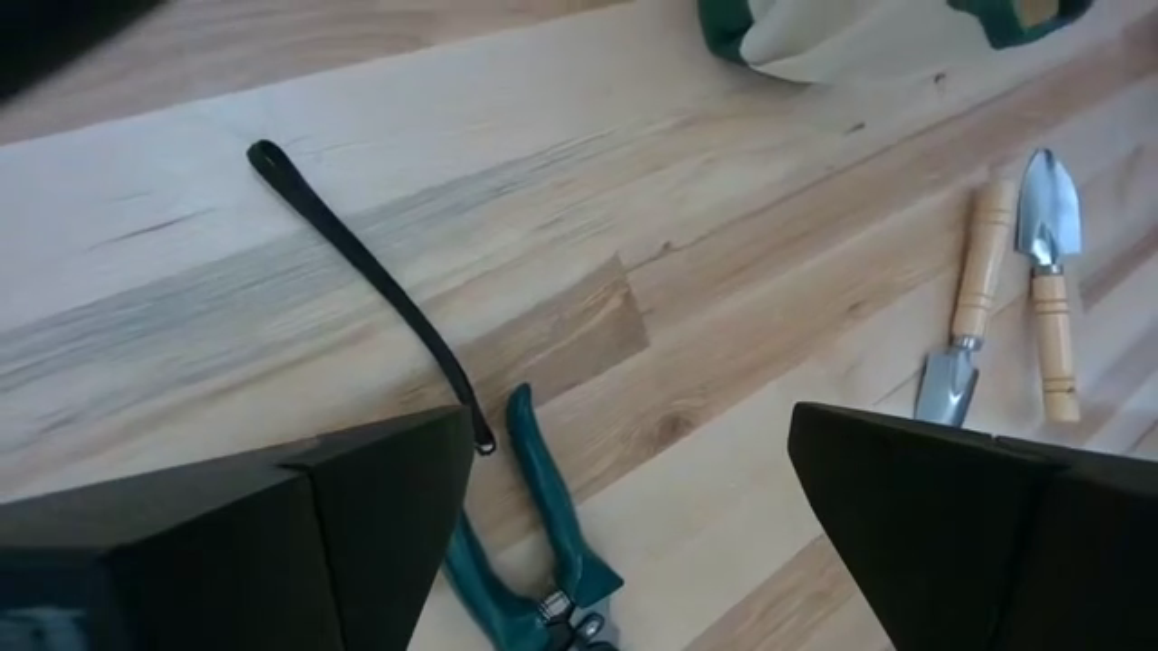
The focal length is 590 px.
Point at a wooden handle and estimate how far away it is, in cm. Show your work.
Pixel: (1052, 304)
Endpoints: (1047, 275), (1063, 422)
Span in pixels = √((1063 - 1047)² + (422 - 275)²) = 148 px
True span ≈ 9.1 cm
Depth = focal length · true span / span in pixels = 590 · 9.1 / 148 = 36.3 cm
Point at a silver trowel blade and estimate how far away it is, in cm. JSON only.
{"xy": [950, 373], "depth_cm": 32.5}
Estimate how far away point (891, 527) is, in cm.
8.4
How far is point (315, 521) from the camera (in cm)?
6.4
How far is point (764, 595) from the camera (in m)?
0.276
